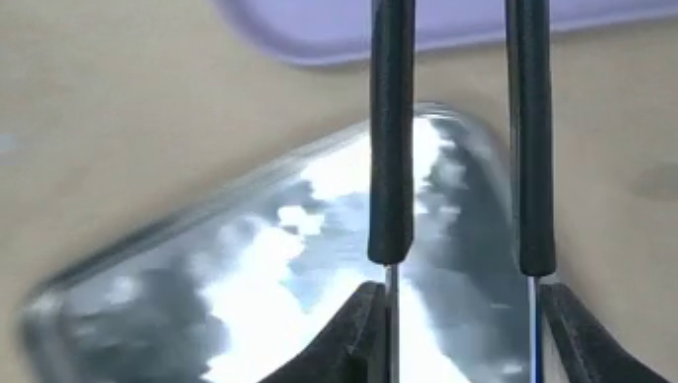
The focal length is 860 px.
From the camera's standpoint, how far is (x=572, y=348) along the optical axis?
0.339 feet

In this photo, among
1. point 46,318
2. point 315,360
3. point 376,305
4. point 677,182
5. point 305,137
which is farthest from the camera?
point 46,318

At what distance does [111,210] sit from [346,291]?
0.091 m

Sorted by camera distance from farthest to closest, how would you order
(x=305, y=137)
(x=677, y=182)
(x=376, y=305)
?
(x=305, y=137)
(x=677, y=182)
(x=376, y=305)

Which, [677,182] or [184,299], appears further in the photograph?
[184,299]

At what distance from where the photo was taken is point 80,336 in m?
0.329

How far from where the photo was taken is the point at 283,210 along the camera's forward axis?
309 mm

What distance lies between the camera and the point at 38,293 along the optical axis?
1.098 feet

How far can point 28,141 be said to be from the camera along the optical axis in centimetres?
33.0

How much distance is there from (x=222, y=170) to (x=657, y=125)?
0.154m

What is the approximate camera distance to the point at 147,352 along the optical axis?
324 millimetres

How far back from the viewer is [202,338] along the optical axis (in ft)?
1.049

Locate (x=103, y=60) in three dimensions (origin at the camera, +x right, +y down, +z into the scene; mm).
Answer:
(-82, -46, 322)

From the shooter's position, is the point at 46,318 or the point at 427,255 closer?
the point at 427,255

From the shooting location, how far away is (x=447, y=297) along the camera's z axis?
0.300 meters

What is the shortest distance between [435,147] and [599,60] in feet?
0.211

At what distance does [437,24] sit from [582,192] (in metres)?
0.077

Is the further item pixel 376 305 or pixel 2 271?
pixel 2 271

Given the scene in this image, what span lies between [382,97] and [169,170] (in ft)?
0.683

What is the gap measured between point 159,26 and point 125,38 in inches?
0.51

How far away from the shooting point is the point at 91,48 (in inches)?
12.69

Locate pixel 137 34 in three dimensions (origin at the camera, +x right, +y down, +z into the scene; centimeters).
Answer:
(-6.9, -5.5, 31.9)

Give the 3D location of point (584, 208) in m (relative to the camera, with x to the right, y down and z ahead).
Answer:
(0.086, 0.006, 0.293)
